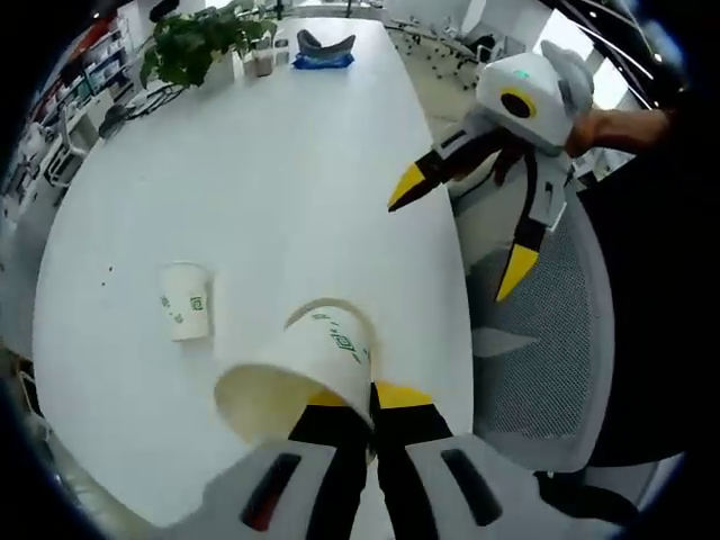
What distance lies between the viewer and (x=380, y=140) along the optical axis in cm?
39.4

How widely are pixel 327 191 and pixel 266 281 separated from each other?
6.19 inches

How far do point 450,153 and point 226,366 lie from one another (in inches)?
12.93

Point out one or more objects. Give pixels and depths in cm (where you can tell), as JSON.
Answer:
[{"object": "white table", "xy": [259, 180], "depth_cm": 32.7}, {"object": "loose cup", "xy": [186, 300], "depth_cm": 20.0}, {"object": "potted plant", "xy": [203, 39]}, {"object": "grey mesh chair", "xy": [551, 326]}, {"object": "white paper cup", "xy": [302, 371]}]

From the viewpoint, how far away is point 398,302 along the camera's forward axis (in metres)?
0.293

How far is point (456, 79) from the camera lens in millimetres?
2241

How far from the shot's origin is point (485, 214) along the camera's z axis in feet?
1.144

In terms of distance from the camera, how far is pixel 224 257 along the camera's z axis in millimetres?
278

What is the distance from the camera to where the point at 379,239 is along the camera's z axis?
320 millimetres

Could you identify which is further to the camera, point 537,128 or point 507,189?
point 507,189

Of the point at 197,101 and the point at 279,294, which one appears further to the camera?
the point at 197,101

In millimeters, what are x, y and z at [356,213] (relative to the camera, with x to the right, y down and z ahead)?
(-14, -78, 329)

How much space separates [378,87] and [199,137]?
44.1 centimetres

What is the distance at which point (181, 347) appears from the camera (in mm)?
227

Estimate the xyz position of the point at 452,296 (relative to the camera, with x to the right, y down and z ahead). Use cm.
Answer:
(11.7, 3.8, 30.7)

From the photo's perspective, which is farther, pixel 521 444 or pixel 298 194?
pixel 298 194

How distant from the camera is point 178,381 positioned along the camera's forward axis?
0.688ft

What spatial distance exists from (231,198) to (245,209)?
38mm
